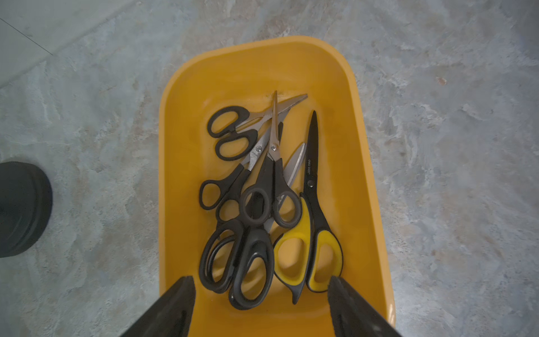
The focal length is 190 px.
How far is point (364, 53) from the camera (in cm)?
20.5
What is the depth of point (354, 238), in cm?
15.7
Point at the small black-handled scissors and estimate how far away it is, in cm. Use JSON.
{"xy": [248, 132], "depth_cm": 20.8}
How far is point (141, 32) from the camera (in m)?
0.245
